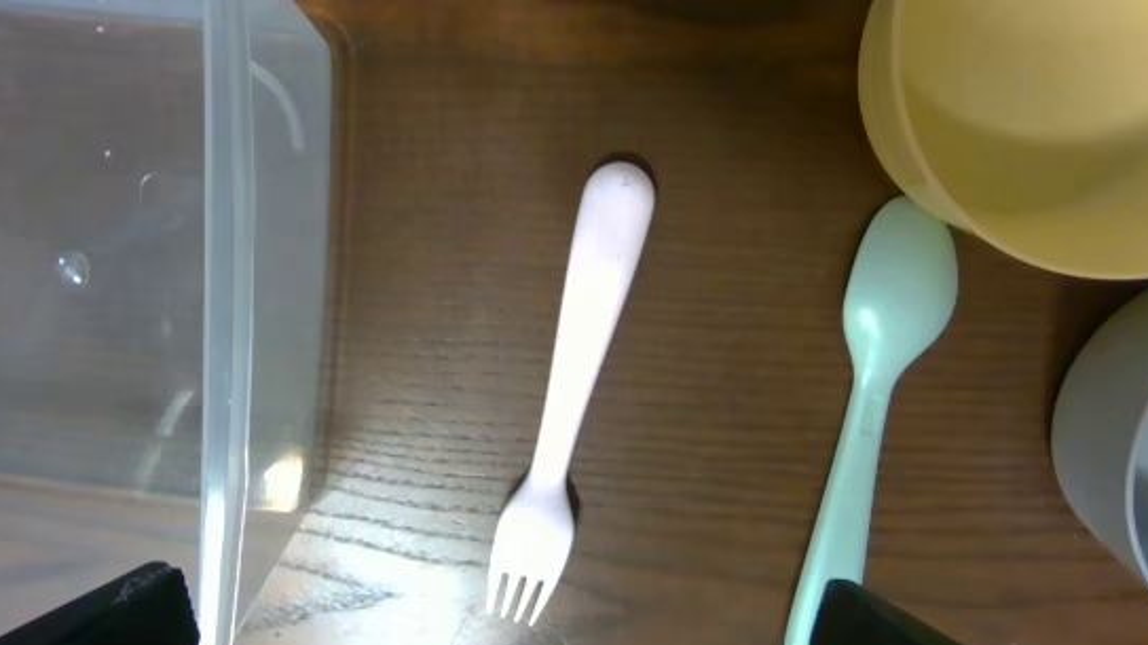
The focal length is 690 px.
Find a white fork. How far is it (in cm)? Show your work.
Position in the image: (533, 536)
Endpoints: (513, 616), (630, 165)
Size in the image = √((630 - 513)² + (616 - 165)²) = 466 px
Physical size ≈ 15.6 cm
Distance from the camera = focal length · physical size / size in the image = 690 · 15.6 / 466 = 23.1 cm
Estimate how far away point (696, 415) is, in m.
0.224
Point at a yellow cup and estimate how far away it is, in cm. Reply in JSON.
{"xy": [1017, 87], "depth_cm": 19.9}
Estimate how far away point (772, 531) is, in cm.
23.1
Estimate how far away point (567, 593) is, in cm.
24.0
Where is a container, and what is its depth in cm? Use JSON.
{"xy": [79, 140], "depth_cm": 21.8}
